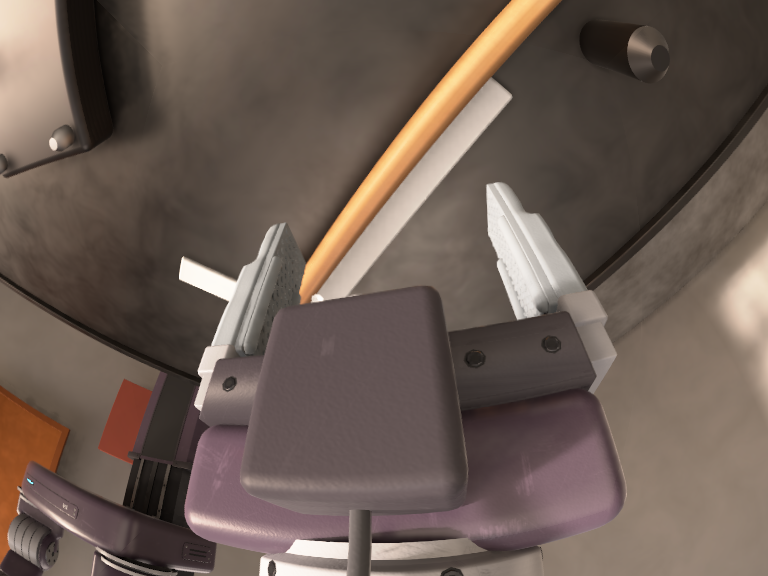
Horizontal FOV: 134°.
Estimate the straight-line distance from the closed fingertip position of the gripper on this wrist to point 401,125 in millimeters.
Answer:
95

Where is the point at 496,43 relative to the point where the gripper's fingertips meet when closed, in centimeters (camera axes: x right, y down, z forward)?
(6.0, -10.6, -1.5)

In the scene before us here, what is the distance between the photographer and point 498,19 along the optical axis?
0.135 m

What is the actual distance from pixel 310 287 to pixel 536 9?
256 millimetres

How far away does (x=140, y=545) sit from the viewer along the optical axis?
0.261 metres

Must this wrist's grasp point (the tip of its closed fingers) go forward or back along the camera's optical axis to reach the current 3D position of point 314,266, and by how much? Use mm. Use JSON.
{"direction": "forward", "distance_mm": 97}

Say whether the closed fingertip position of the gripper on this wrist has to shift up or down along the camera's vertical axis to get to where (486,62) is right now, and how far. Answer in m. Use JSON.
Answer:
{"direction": "up", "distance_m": 0.097}

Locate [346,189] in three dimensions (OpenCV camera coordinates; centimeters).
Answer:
(-2.8, -7.4, 23.9)

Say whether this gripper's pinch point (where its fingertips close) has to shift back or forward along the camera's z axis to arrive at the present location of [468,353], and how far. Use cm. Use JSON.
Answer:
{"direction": "back", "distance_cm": 8.6}

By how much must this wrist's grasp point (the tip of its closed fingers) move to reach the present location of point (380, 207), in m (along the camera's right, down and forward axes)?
(-0.005, -0.025, 0.063)

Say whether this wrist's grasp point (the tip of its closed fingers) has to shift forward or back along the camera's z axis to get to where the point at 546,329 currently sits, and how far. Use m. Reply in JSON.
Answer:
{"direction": "back", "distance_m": 0.087}

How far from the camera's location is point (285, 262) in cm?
14.5

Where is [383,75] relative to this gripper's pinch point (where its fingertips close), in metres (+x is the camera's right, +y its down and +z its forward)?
(-0.003, -0.106, 0.025)

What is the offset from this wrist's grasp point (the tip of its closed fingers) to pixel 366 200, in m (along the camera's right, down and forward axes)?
(-0.014, -0.028, 0.058)

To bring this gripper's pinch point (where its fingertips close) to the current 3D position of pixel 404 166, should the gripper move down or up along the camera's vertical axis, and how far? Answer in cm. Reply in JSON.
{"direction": "up", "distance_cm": 4.6}

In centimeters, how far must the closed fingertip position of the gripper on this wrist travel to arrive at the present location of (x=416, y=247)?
12.6

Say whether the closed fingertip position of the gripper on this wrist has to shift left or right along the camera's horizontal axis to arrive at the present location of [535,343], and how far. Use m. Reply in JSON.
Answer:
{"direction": "right", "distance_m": 0.031}

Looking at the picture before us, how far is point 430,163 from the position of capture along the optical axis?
0.220 meters
